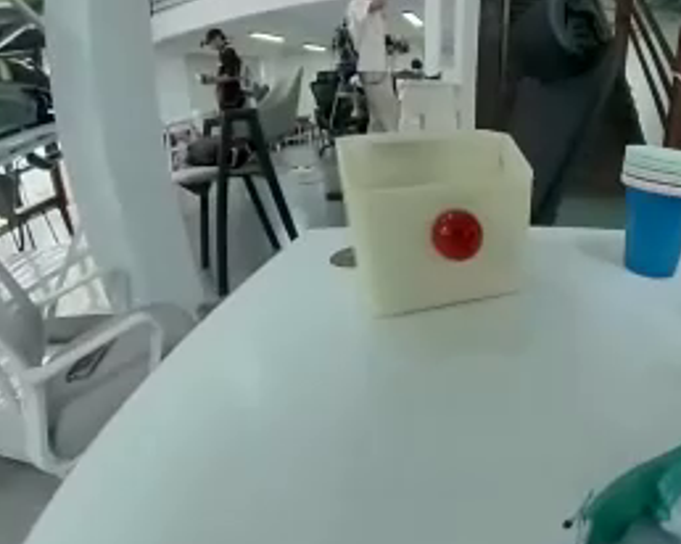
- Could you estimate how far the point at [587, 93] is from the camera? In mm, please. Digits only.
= 503
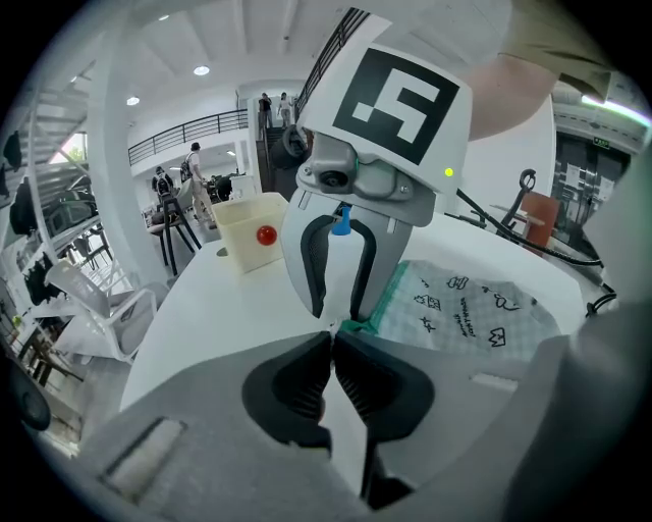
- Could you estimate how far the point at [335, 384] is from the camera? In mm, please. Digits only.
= 98
